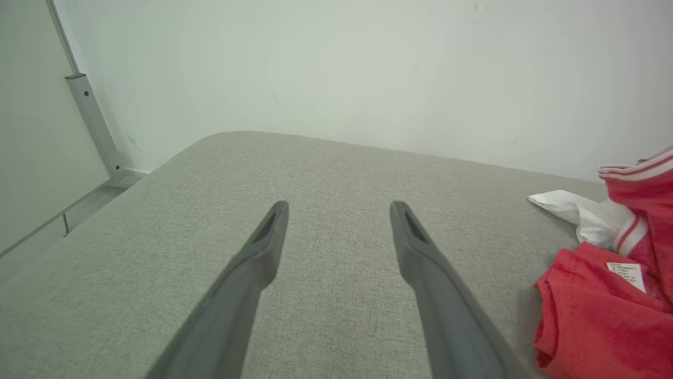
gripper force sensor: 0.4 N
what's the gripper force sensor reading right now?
the gripper force sensor reads 0.4 N.
Which one is deeper in the image, the point seen at 604,310 or the point seen at 95,121? Use a full sentence.
Between the point seen at 95,121 and the point seen at 604,310, the object deeper in the scene is the point seen at 95,121.
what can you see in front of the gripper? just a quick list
red and white fabric, grey surface, pale wall, white panel
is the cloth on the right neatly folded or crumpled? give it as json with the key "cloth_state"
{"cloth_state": "crumpled"}
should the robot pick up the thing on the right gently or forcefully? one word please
gently
